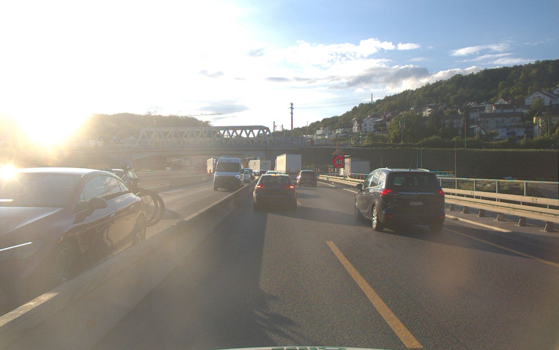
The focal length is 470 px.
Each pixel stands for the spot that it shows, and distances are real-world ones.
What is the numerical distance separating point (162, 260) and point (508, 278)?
508 cm

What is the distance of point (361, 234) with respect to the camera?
1178 cm

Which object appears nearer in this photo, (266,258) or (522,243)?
(266,258)

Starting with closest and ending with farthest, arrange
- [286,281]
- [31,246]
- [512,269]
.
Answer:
[31,246] → [286,281] → [512,269]

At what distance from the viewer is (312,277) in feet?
22.5

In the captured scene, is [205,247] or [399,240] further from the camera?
[399,240]

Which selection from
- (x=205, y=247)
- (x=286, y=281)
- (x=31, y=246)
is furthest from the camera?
(x=205, y=247)

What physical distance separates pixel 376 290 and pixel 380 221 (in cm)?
629

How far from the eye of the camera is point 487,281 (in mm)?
6772

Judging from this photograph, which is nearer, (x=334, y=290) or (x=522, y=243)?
(x=334, y=290)

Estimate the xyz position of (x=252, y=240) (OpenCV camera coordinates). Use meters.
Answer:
(-0.72, 1.47, 10.63)

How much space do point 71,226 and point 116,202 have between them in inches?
49.7

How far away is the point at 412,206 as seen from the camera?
11.5 m

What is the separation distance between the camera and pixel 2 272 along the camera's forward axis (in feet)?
17.6

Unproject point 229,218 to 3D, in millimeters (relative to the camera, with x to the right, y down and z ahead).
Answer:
(-1801, 1440, 15444)

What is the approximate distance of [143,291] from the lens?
17.9 feet

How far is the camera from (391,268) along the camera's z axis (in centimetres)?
756

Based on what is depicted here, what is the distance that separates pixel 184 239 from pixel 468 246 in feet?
19.8

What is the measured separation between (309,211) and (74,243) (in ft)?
43.6

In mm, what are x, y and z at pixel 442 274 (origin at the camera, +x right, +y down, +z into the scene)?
(2448, 1506, 7267)

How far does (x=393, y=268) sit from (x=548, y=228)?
6.87 metres

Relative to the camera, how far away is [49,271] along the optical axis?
17.6ft

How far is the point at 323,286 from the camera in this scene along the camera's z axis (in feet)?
20.8
